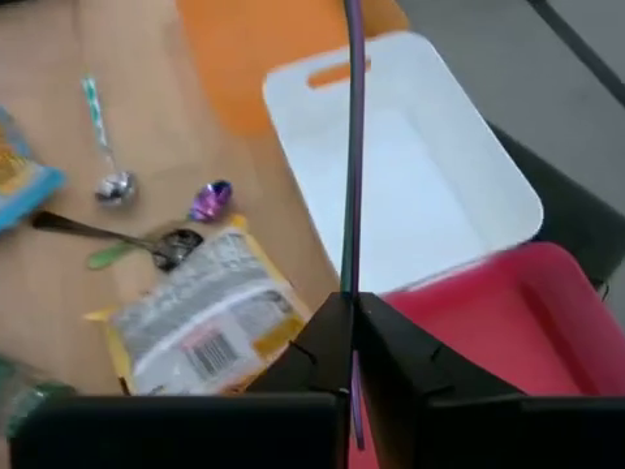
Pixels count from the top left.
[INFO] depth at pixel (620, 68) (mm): 1546
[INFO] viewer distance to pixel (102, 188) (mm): 384
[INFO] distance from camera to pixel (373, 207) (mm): 359
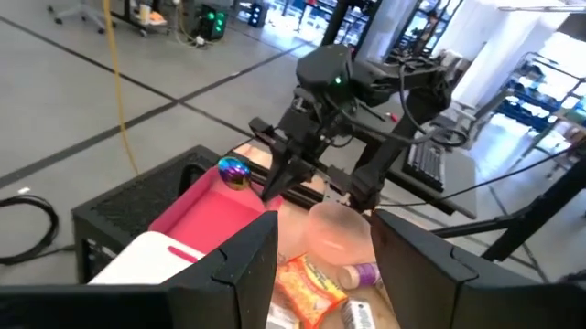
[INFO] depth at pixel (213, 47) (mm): 4409
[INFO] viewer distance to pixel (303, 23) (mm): 5282
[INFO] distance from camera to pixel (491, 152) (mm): 4423
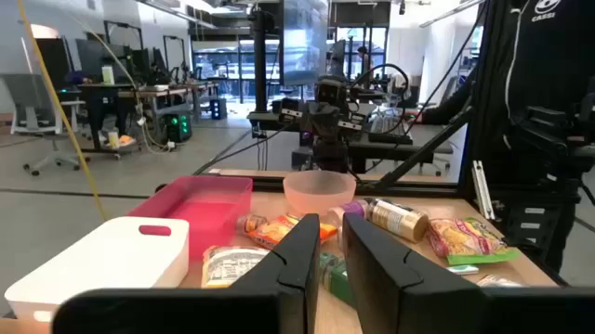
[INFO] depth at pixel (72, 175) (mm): 3408
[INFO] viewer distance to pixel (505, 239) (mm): 570
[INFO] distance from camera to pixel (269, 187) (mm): 829
